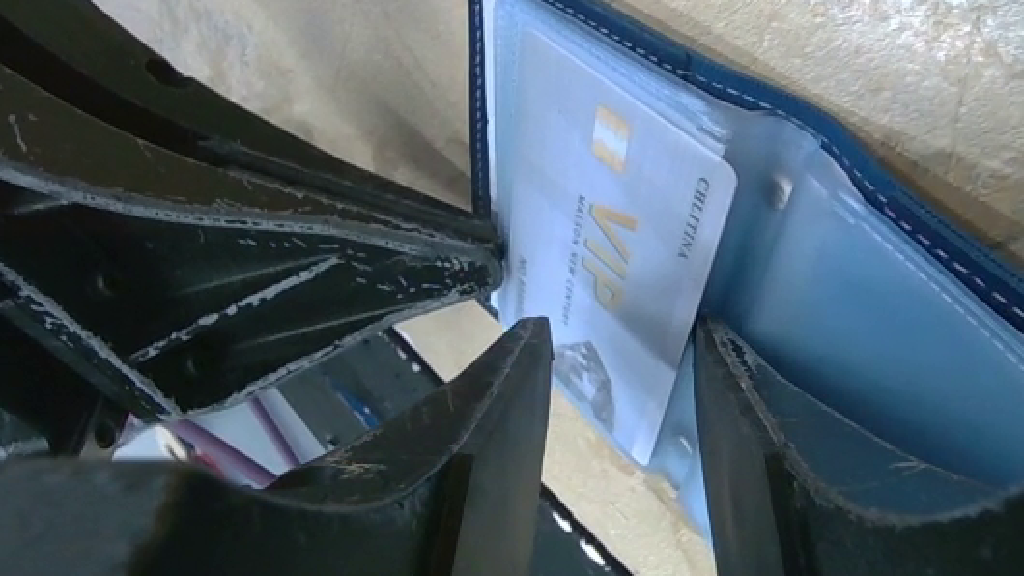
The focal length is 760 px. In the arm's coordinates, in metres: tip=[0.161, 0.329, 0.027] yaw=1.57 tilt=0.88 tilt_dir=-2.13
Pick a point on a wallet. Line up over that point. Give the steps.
Wallet: at (934, 362)
Going straight down, the gripper lands at: (643, 322)
Gap right in the picture ≈ 0.056 m
Gap up in the picture ≈ 0.016 m (measured parallel to the ground, though from here the point appears below the landing spot)
Picture right, in the arm's axes = (cos(yaw), sin(yaw)) = (cos(1.57), sin(1.57)) = (0.001, 1.000)
Picture up, in the arm's axes = (-sin(yaw), cos(yaw)) = (-1.000, 0.001)
Move = gap right * picture right + gap up * picture up = 0.056 * (0.001, 1.000) + 0.016 * (-1.000, 0.001) = (-0.016, 0.056) m
Goal = tip + move = (0.161, 0.329) + (-0.016, 0.056) = (0.145, 0.385) m
Distance to move = sqrt((-0.016)^2 + 0.056^2) = 0.058 m
Already lined up (within 0.02 m)? 0.058 >= 0.02, so no
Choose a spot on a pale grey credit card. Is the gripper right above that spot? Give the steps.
Pale grey credit card: at (621, 201)
Going straight down, the gripper lands at: (643, 322)
Gap right in the picture ≈ -0.004 m
Gap up in the picture ≈ 0.025 m
Picture right, in the arm's axes = (cos(yaw), sin(yaw)) = (cos(1.57), sin(1.57)) = (0.001, 1.000)
Picture up, in the arm's axes = (-sin(yaw), cos(yaw)) = (-1.000, 0.001)
Move = gap right * picture right + gap up * picture up = -0.004 * (0.001, 1.000) + 0.025 * (-1.000, 0.001) = (-0.025, -0.004) m
Goal = tip + move = (0.161, 0.329) + (-0.025, -0.004) = (0.136, 0.325) m
Distance to move = sqrt((-0.025)^2 + (-0.004)^2) = 0.025 m
Lined up (within 0.02 m)? 0.025 >= 0.02, so no
